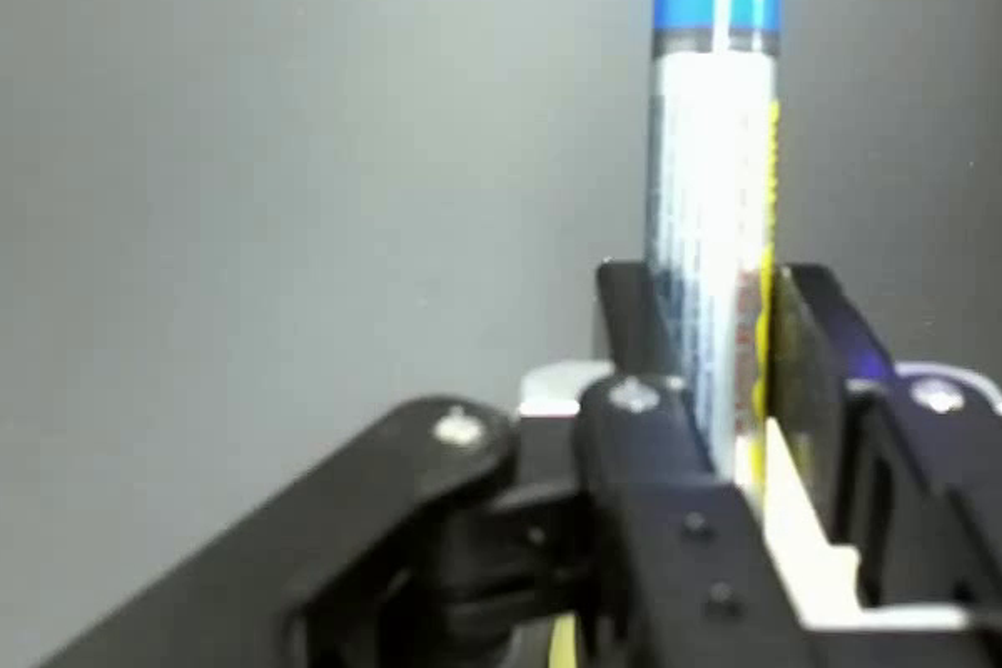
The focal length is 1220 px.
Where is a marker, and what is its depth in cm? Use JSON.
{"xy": [715, 136], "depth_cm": 16.4}
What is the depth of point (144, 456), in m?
0.33
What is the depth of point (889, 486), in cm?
12.5
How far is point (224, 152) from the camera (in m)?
0.36
